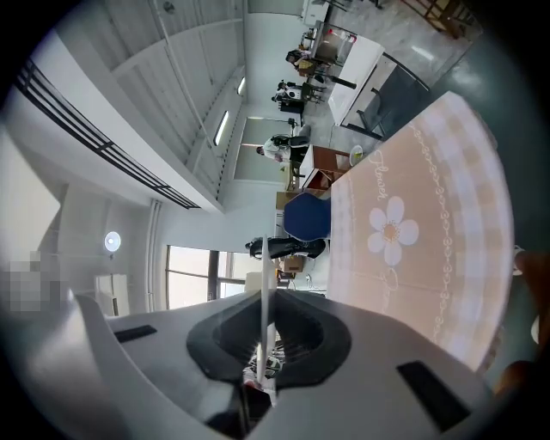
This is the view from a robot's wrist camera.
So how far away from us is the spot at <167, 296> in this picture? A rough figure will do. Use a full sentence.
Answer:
The distance from the camera to the spot at <167, 296> comes out to 3.3 m.
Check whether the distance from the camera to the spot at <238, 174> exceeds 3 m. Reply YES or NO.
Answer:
YES
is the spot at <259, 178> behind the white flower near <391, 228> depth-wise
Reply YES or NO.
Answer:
YES
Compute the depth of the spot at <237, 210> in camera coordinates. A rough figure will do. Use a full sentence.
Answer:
As far as I can tell, the spot at <237, 210> is 3.8 m from the camera.
